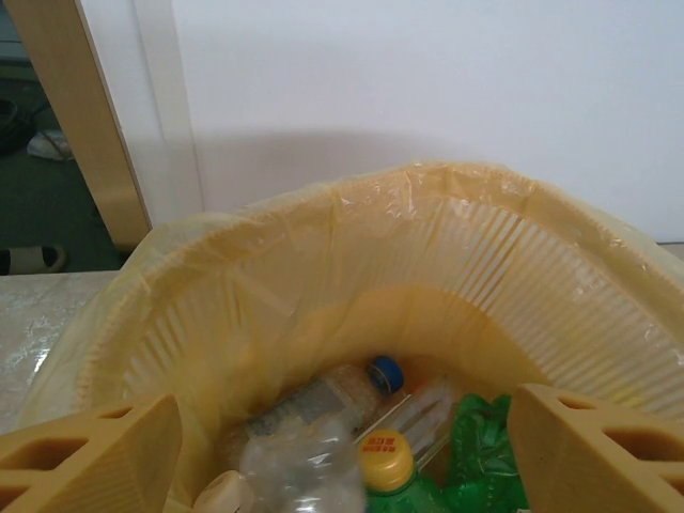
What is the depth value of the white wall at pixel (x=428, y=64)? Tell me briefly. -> That's 37.5 cm.
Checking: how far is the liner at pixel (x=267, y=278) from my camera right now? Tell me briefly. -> Depth: 20.5 cm.
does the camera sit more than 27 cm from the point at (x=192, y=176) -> Yes.
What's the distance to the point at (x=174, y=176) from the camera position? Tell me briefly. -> The camera is 43.9 cm from the point at (x=174, y=176).
